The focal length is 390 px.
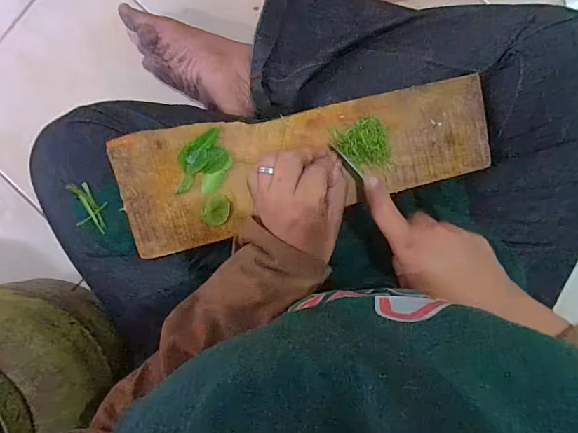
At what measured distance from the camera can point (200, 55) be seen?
454mm

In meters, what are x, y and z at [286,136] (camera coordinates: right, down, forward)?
(-0.002, -0.071, 0.352)

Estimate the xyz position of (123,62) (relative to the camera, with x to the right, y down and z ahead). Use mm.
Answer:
(-218, -203, 516)

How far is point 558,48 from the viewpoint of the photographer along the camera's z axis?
0.329 m

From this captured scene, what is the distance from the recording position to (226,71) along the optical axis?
0.452m

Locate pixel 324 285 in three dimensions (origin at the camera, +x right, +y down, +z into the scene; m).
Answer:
(0.030, 0.058, 0.331)

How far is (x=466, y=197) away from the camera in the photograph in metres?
0.363

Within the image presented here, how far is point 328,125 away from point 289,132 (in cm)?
3.6

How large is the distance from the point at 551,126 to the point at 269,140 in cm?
24.4

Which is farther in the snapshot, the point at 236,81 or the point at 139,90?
the point at 139,90

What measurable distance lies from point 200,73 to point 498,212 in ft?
1.163

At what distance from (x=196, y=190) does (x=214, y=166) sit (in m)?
0.027

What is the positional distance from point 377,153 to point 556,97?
157 millimetres

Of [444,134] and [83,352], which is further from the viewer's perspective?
[83,352]

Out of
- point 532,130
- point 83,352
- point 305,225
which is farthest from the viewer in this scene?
point 83,352

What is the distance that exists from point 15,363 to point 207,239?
21.6cm

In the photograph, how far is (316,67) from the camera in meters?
0.407

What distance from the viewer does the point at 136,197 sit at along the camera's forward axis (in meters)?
0.360

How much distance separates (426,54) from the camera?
37.9 cm

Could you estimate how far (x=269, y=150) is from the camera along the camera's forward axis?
1.161ft

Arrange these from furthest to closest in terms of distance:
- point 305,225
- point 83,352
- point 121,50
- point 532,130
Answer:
point 121,50 → point 83,352 → point 532,130 → point 305,225

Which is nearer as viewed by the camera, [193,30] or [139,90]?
[193,30]

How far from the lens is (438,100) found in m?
0.347
